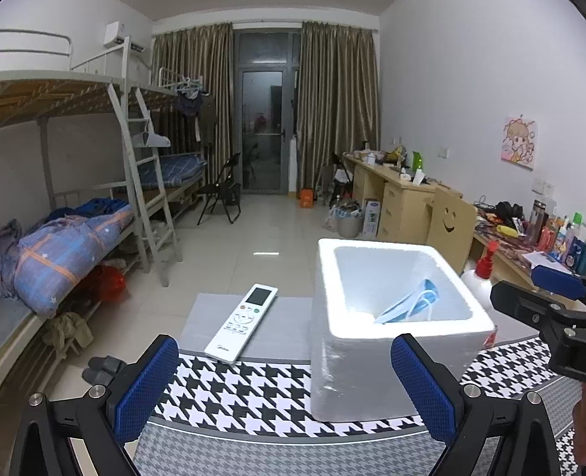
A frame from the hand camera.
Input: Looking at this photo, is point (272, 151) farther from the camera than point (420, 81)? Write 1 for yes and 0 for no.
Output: 1
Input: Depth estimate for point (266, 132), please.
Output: about 3.58 metres
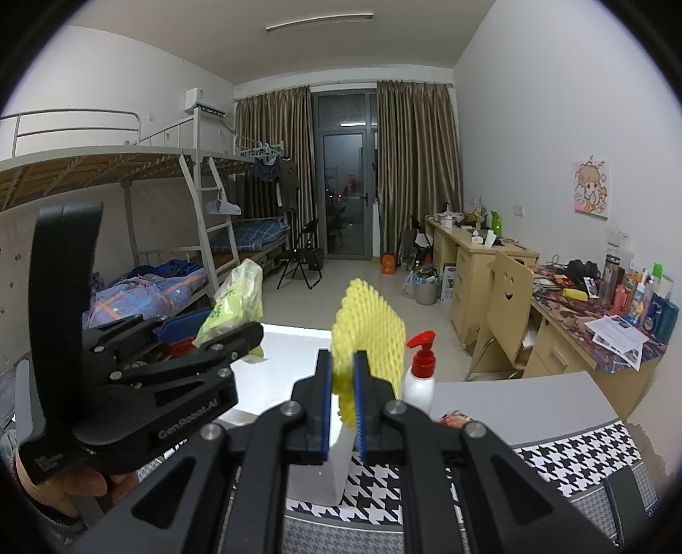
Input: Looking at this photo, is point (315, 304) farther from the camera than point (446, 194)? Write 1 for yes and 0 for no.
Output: 0
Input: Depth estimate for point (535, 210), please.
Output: about 1.47 metres
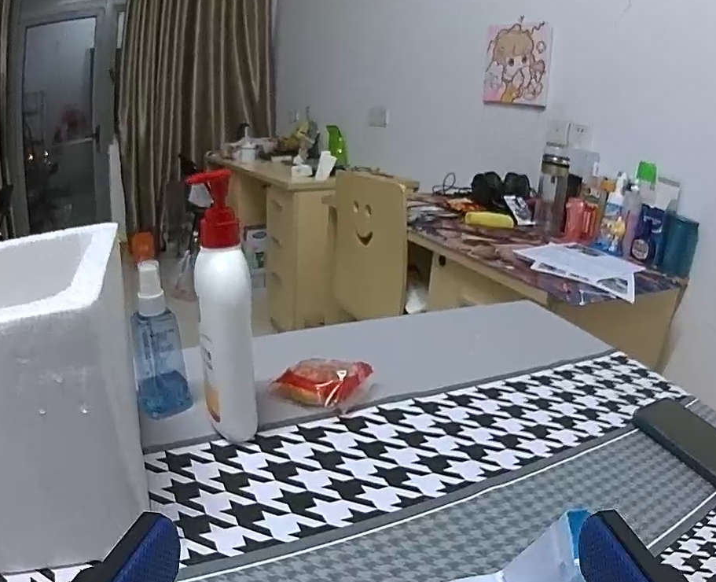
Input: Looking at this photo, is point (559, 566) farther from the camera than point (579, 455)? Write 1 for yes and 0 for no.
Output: 0
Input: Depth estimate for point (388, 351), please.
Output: about 0.51 metres
